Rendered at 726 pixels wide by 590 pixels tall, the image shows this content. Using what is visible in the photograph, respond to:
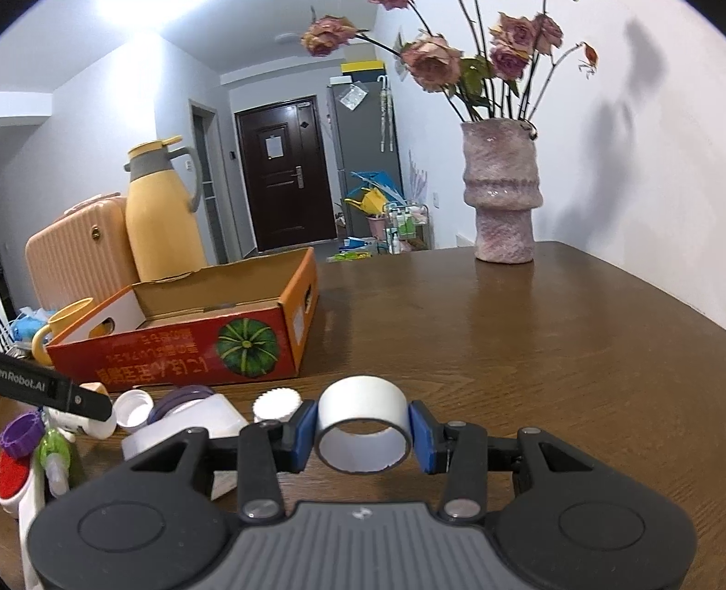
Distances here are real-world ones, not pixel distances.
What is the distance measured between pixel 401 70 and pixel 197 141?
98.26 inches

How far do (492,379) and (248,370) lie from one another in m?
0.212

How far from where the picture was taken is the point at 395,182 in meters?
2.953

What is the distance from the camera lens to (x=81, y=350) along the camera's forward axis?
27.8cm

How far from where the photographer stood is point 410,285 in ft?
1.602

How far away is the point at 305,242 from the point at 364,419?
484.1cm

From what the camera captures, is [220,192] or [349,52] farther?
[220,192]

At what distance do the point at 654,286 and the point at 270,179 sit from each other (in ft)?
15.619

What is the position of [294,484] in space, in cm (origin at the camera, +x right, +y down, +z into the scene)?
(-4.2, 11.4, 18.3)

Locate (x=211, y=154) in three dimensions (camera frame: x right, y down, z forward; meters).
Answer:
(-1.863, -1.778, 3.722)

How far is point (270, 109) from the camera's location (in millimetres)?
4182

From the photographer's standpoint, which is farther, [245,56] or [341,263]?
[245,56]

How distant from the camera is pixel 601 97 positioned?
414 mm

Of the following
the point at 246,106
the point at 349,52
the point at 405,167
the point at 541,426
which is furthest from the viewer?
the point at 246,106

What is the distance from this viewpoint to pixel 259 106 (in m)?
4.134

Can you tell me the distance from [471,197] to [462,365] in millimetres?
350

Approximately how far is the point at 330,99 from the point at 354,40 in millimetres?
1088

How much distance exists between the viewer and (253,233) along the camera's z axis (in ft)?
15.599

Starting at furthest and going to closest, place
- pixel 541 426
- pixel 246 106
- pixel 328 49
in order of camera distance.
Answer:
pixel 246 106 > pixel 328 49 > pixel 541 426

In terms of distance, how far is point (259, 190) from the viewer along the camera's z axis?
14.959 ft

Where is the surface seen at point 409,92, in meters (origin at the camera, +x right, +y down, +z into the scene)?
(0.308, -1.360, 1.993)

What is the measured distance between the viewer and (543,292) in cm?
41.0

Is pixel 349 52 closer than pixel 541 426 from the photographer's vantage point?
No
